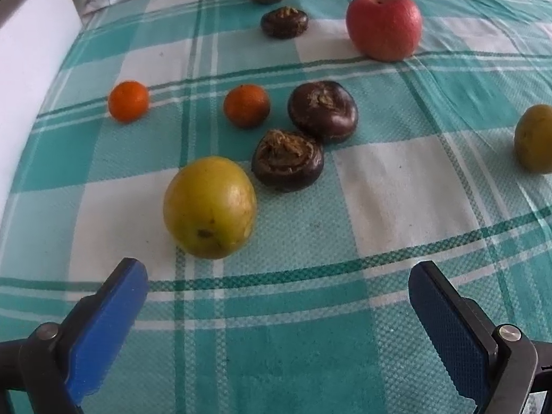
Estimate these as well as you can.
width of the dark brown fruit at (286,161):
4.0 cm
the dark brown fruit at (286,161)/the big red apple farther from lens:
the big red apple
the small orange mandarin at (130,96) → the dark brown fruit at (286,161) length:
13.9 cm
